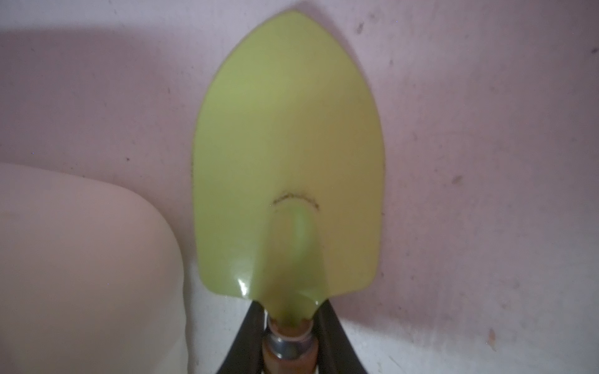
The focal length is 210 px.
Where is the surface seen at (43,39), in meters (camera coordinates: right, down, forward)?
(-0.127, -0.072, 0.108)

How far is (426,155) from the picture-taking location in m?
0.077

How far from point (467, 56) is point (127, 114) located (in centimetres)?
14.3

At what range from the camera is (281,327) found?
0.242 feet

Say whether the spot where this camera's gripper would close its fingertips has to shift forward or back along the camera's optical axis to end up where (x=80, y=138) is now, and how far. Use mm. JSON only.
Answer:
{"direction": "forward", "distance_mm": 18}

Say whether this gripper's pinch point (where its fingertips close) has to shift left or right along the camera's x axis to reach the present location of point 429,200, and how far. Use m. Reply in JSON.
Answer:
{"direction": "right", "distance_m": 0.053}

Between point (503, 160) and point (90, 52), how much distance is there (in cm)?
18.2

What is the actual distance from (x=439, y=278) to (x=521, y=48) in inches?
3.10

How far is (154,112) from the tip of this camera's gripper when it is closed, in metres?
0.106

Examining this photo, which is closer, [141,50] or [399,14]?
[399,14]

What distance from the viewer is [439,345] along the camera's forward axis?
0.090 meters

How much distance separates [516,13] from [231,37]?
0.096 m

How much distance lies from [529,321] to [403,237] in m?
0.053

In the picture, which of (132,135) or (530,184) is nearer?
(530,184)

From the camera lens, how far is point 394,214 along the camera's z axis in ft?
0.277

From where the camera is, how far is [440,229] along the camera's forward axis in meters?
0.081

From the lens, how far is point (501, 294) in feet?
0.263

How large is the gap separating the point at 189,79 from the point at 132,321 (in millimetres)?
90

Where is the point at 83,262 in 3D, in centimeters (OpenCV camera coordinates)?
(-6.1, 2.1, 6.2)

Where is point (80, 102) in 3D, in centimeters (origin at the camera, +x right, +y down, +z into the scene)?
(-10.8, -4.1, 10.9)

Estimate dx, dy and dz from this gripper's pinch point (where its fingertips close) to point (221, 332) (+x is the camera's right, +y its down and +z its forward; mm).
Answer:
(-39, 26, 23)

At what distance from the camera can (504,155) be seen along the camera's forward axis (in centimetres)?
7.2

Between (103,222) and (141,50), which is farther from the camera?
(141,50)

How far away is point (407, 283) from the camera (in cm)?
8.9

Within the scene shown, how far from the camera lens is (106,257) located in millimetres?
68
